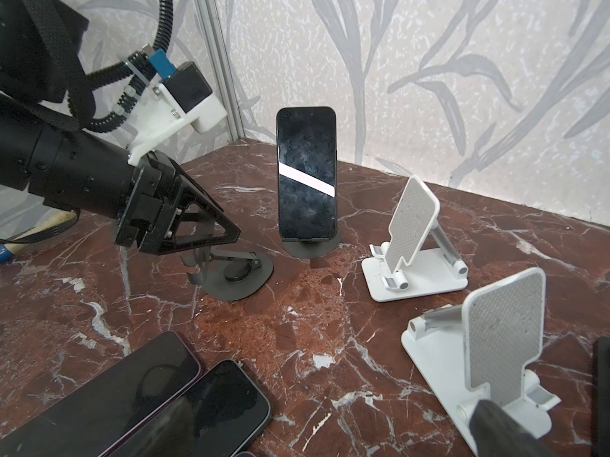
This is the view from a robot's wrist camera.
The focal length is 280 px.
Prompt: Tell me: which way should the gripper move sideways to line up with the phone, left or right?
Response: left

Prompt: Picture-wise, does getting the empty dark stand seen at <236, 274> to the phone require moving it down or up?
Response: up

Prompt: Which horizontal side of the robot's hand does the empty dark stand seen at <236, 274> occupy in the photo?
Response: left

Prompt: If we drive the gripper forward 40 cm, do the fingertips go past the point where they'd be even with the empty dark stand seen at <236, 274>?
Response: yes

